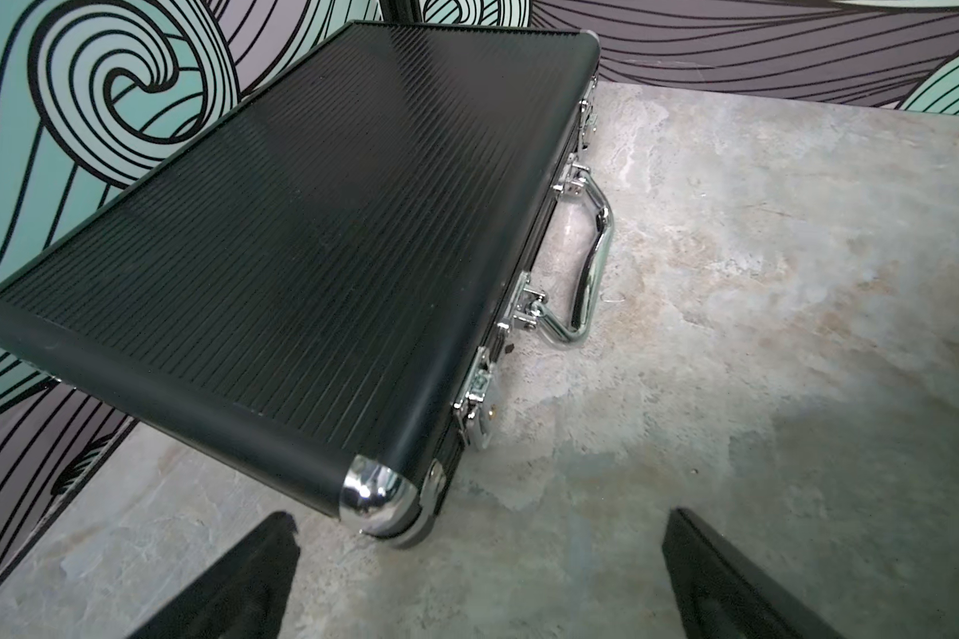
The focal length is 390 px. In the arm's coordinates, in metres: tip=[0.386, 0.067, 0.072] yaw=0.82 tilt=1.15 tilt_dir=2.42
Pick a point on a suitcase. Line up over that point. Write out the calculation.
Suitcase: at (290, 299)
Where the gripper would land: (494, 553)
Error right in the picture ≈ -0.070 m
Error up in the picture ≈ 0.070 m
Picture right, in the arm's axes = (cos(yaw), sin(yaw)) = (cos(0.82), sin(0.82)) = (0.682, 0.731)
Picture up, in the arm's axes = (-sin(yaw), cos(yaw)) = (-0.731, 0.682)
Move = error right * picture right + error up * picture up = -0.070 * (0.682, 0.731) + 0.070 * (-0.731, 0.682) = (-0.099, -0.003) m
Target = tip + move = (0.386, 0.067) + (-0.099, -0.003) = (0.287, 0.064) m
Distance to move = sqrt((-0.099)^2 + (-0.003)^2) = 0.099 m
Lined up before moving (within 0.02 m)? 0.099 >= 0.02, so no
